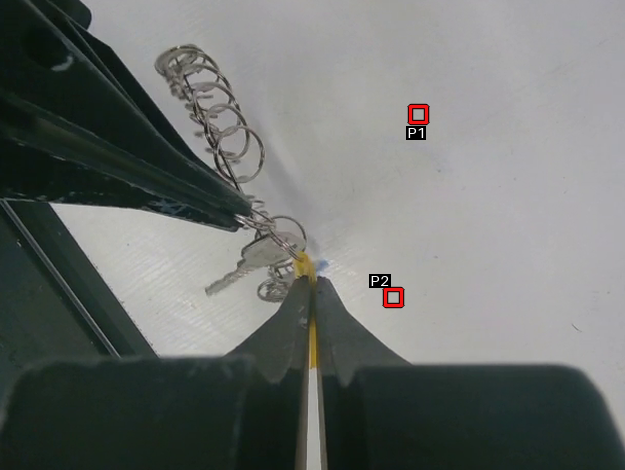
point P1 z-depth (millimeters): 363
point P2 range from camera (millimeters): 381
